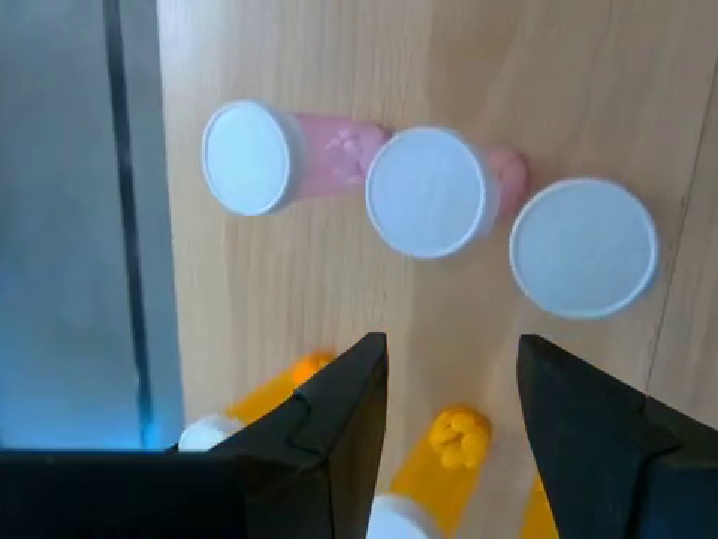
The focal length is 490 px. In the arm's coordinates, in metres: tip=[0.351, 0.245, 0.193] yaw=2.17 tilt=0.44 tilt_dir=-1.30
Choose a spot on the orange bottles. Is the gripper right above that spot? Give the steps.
Orange bottles: pixel (449, 440)
Spot straight below the gripper: (517, 299)
Offset right in the picture ≈ -0.020 m
Offset up in the picture ≈ -0.052 m
Picture right, in the arm's axes = (cos(yaw), sin(yaw)) = (cos(2.17), sin(2.17)) = (-0.564, 0.826)
Picture up, in the arm's axes = (-sin(yaw), cos(yaw)) = (-0.826, -0.564)
Move = offset right × picture right + offset up × picture up = -0.020 × (-0.564, 0.826) + (-0.052) × (-0.826, -0.564) = (0.054, 0.013) m
New position = tip + move = (0.351, 0.245) + (0.054, 0.013) = (0.405, 0.258) m
Length of the move = √(0.054² + 0.013²) = 0.056 m
Lined up (within 0.02 m)? 0.056 ≥ 0.02, so no
